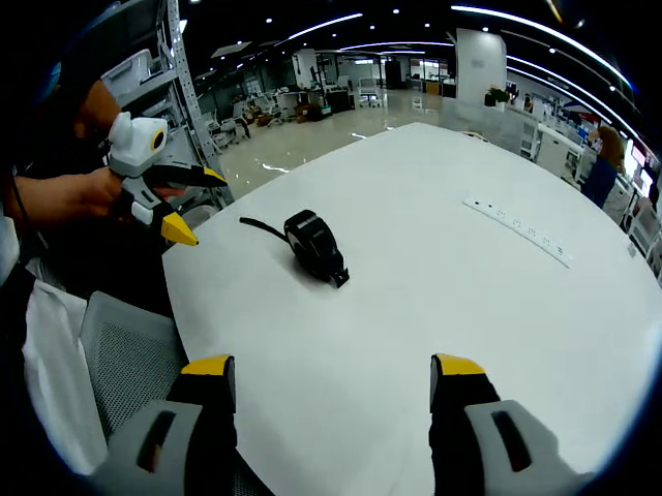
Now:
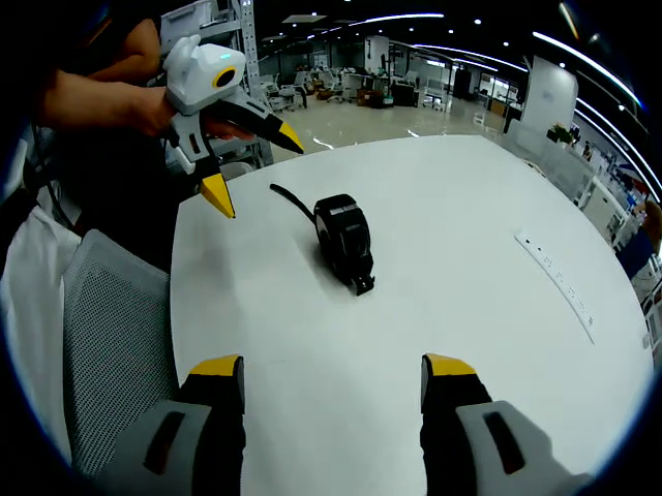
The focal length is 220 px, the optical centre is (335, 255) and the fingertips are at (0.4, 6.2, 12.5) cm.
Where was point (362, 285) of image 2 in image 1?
[339, 278]
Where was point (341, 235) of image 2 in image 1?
[311, 242]
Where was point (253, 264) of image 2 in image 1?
[244, 287]
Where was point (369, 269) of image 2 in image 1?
[341, 263]
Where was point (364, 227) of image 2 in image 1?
[327, 231]
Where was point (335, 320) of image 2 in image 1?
[325, 313]
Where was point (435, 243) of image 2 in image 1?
[394, 229]
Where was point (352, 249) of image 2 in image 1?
[323, 251]
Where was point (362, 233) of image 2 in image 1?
[327, 236]
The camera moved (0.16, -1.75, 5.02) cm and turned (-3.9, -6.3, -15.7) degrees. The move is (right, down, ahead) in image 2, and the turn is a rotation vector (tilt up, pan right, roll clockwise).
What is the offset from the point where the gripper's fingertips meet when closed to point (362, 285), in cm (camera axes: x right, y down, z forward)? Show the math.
Same point in image 1: (339, 278)
Lens distortion: small
Corrected for the turn = (339, 278) rotated by (3.9, 6.3, 15.7) degrees = (359, 267)
Disparity in y = 267 - 285 = -18 px
Pixels from centre = 267 - 255 = 12 px
Depth = (focal length × move down - pixels from centre × move ahead) / disparity = (220 × (-1.75) - 12 × 5.02) / (-18) = (-385 - 60.24) / (-18) = -445.24 / (-18) = 24.7 cm
Right of the camera = (x - centre x) × depth / focal length = (362 - 335) × 24.7 / 220 = 3.0 cm
Down from the camera = (y - centre y) × depth / focal length = (285 - 255) × 24.7 / 220 = 3.4 cm
From the fingertips = (right, down, depth) - fingertips = (3.0, 3.4, 24.7) - (0.4, 6.2, 12.5) = (2.6, -2.8, 12.2) cm
Between the fingers? no
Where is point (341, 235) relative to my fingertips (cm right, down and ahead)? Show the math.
Same point in image 1: (311, 242)
Lens distortion: too large to triangulate
Depth ≈ 22.4 cm
Right of the camera = (x - centre x) × depth / focal length = (341 - 335) × 22.4 / 220 = 0.6 cm
Down from the camera = (y - centre y) × depth / focal length = (235 - 255) × 22.4 / 220 = -2.0 cm
From the fingertips = (right, down, depth) - fingertips = (0.6, -2.0, 22.4) - (0.4, 6.2, 12.5) = (0.2, -8.2, 9.9) cm
Between the fingers? no
